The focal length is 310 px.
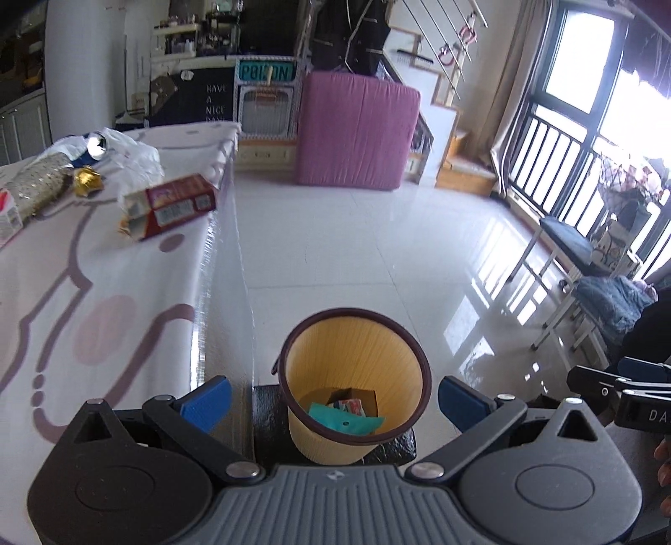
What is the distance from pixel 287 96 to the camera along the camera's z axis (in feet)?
5.257

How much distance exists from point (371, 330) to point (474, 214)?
1982 mm

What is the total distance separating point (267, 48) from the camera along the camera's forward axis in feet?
5.113

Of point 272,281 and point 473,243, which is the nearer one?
point 272,281

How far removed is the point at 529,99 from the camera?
1880 millimetres

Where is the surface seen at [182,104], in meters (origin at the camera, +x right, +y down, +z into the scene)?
(-0.991, -1.311, 1.546)

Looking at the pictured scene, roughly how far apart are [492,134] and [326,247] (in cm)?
205.1

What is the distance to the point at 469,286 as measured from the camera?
1.505 metres

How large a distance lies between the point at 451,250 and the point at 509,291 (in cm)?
41.5

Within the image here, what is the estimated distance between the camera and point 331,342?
586 millimetres

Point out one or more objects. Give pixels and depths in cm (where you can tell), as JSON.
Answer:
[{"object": "floor", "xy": [420, 252], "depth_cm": 162.1}, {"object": "window", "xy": [587, 84]}]

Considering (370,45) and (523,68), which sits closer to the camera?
(370,45)

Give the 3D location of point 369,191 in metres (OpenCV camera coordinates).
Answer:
(0.229, -0.765, 2.002)

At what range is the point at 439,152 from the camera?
2073 mm

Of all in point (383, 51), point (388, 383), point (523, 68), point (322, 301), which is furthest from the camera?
point (523, 68)

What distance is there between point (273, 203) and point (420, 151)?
119.0 centimetres

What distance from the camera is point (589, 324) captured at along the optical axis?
1.324 meters

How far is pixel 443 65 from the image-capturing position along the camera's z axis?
1572mm
